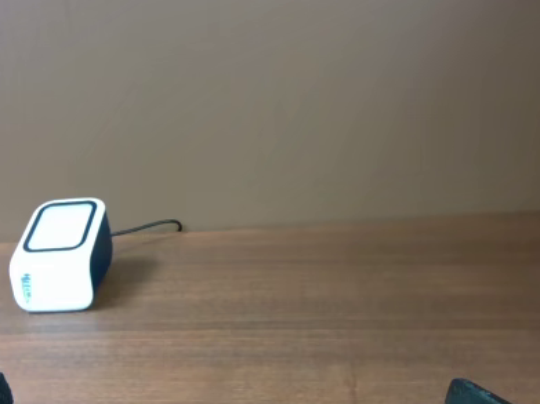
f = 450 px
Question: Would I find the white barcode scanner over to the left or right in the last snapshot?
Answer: left

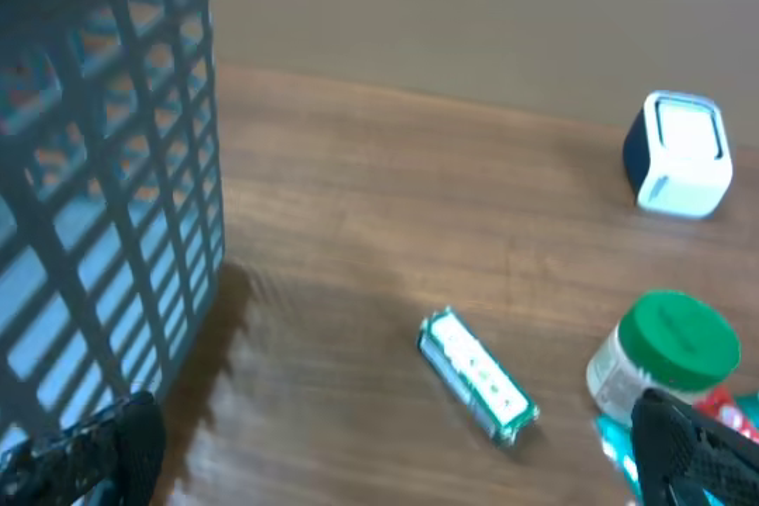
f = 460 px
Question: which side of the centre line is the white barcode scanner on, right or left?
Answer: right

